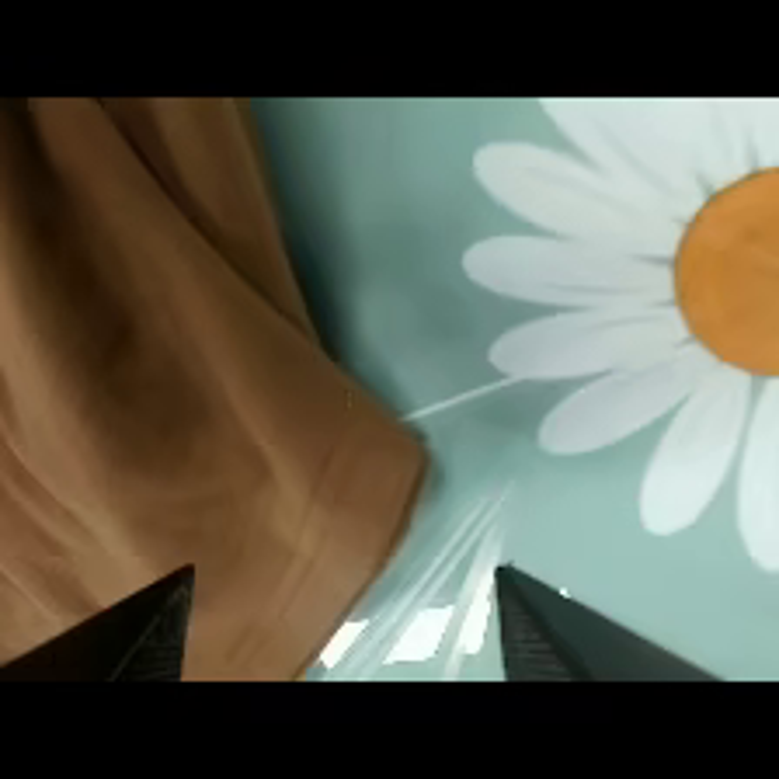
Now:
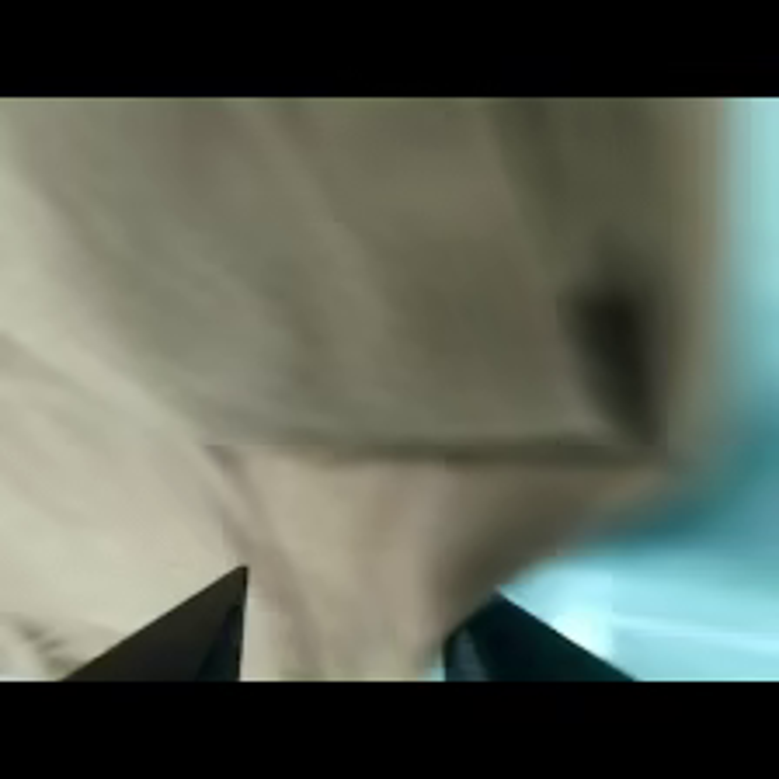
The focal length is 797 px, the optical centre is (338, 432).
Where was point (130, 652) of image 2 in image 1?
on the gripper
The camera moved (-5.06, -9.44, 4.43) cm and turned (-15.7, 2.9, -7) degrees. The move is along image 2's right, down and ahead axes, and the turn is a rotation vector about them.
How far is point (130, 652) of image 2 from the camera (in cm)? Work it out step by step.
Match in image 1: it moves with the camera, so can't triangulate
Estimated depth ≈ 14.2 cm
